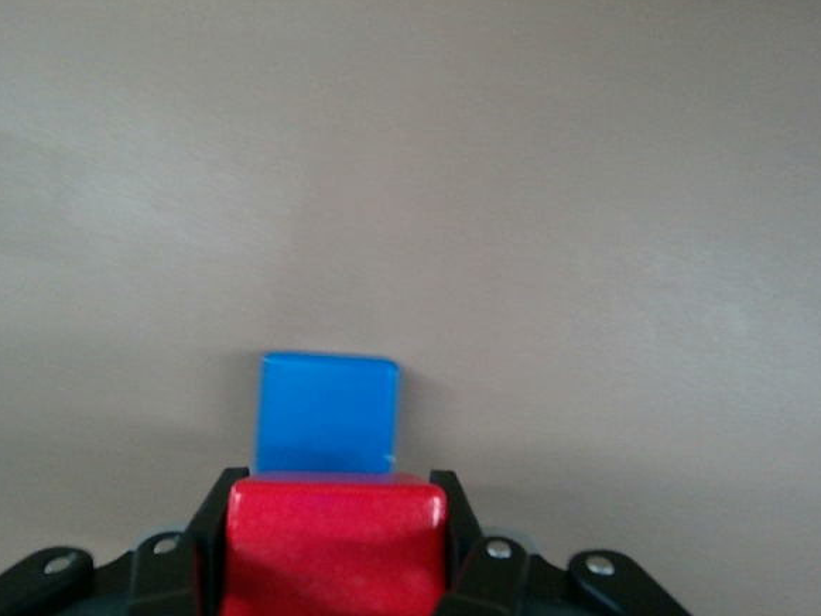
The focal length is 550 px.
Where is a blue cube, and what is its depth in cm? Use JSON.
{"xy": [328, 414], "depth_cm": 20.3}
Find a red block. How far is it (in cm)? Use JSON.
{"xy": [334, 554], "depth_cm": 12.6}
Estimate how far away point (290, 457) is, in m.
0.202
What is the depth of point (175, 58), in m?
0.252
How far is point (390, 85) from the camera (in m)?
0.254
